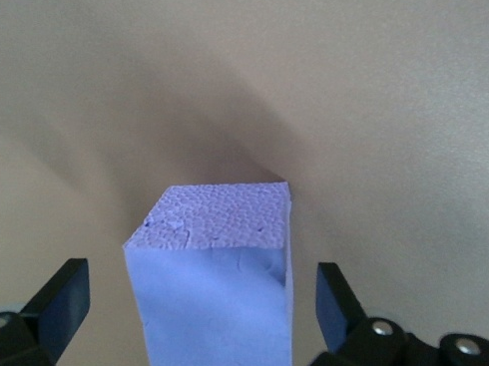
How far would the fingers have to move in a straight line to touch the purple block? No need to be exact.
4 cm.
